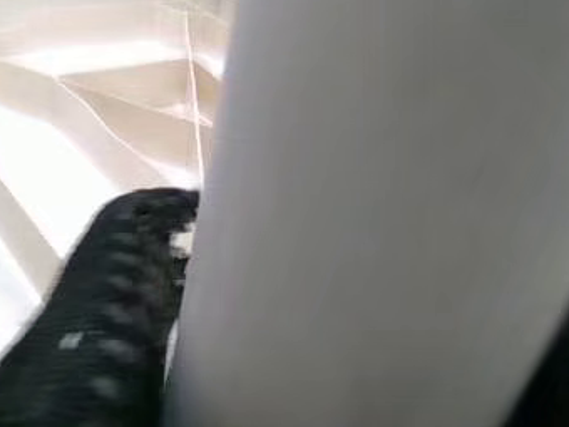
(1) Along the viewing direction, how far away is the spot at pixel 534,397?
Solution: 65 millimeters, roughly.
(2) Please tell me the depth of the spot at pixel 424,245 as seen from the camera.
Solution: Depth: 54 millimeters.
(3) Roughly how far is the spot at pixel 534,397 from the spot at pixel 77,322 in the actual scene?
Solution: My estimate is 42 millimeters.
(4) Let me know the depth of the spot at pixel 516,409.
Solution: Roughly 66 millimeters from the viewpoint.
